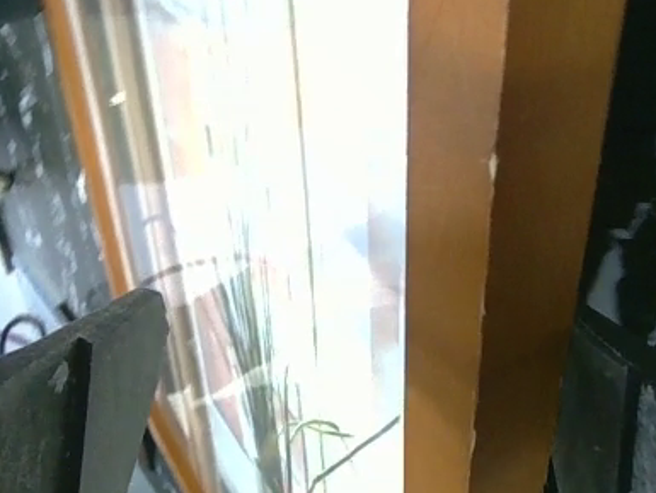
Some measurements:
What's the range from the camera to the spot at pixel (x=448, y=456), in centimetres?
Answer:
13.2 centimetres
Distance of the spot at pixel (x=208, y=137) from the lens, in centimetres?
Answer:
26.2 centimetres
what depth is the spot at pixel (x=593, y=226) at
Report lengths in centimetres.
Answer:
15.8 centimetres
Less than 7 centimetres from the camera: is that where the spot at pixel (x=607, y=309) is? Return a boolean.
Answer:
false
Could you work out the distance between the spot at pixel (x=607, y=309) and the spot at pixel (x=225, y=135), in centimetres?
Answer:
14.1 centimetres
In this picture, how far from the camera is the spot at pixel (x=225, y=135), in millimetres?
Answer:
251 millimetres
